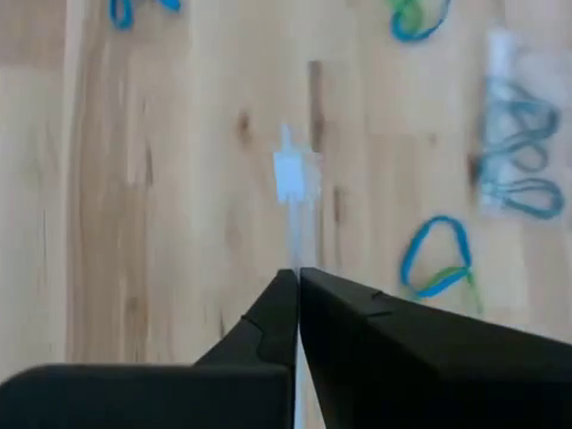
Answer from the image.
Q1. Along the viewing direction, how far away is the spot at pixel x=491, y=106, in cm? Answer in JSON.
A1. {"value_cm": 33.4}

Q2. Along the viewing direction, how far away is the spot at pixel x=112, y=174, in cm? Answer in JSON.
A2. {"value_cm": 25.8}

Q3. Along the viewing direction, how far away is the spot at pixel x=93, y=148, in cm? Answer in JSON.
A3. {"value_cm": 25.7}

Q4. Along the viewing direction, how far away is the spot at pixel x=490, y=344, in cm? Answer in JSON.
A4. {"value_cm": 5.4}

Q5. Along the viewing direction, how far away is the spot at pixel x=128, y=252, in cm? Answer in JSON.
A5. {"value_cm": 25.5}

Q6. Along the viewing direction, how far away is the spot at pixel x=225, y=331, in cm? Answer in JSON.
A6. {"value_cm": 26.4}

